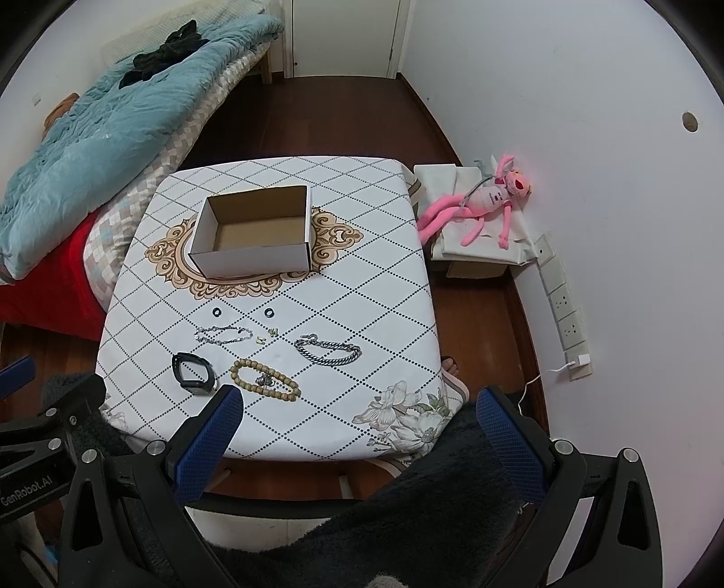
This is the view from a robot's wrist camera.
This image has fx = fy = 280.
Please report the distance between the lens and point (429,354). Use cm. The camera is 38 cm from point (429,354).
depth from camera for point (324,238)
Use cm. Close to 45 cm.
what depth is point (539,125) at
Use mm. Its depth is about 583 mm.
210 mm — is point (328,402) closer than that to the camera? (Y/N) N
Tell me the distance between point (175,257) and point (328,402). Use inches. My estimate is 14 in.
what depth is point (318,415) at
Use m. Point (318,415) sits about 0.34 m away.
